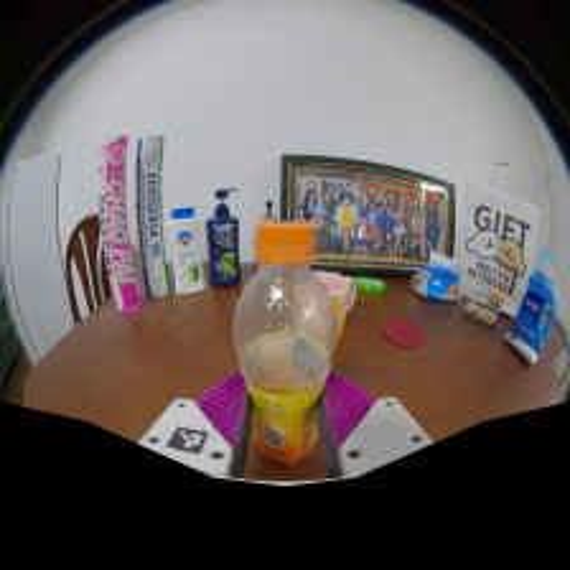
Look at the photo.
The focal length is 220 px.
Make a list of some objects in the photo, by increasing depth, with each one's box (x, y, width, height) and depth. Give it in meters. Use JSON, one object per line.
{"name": "pink cylindrical tube", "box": [99, 137, 43, 176], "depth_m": 0.316}
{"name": "red round coaster", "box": [382, 321, 43, 28], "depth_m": 0.373}
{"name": "pink cup", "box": [316, 272, 40, 66], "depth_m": 0.375}
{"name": "white bottle with blue cap", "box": [168, 206, 38, 89], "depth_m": 0.458}
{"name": "dark blue pump bottle", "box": [206, 188, 36, 100], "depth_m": 0.496}
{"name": "blue and white carton", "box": [412, 252, 49, 51], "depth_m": 0.499}
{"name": "bright green object", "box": [356, 277, 28, 16], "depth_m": 0.552}
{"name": "framed group photo", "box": [280, 155, 175, 120], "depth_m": 0.623}

